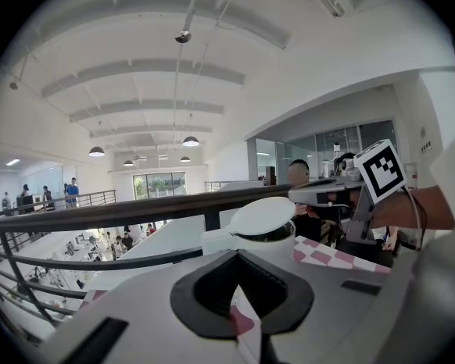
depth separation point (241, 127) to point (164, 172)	2.24m.
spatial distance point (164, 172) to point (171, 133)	1.86m.
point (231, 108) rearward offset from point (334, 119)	1.36m.
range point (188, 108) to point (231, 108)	1.52m.
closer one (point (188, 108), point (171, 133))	Point (188, 108).
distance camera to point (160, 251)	1.63m.
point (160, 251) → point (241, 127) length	3.44m.
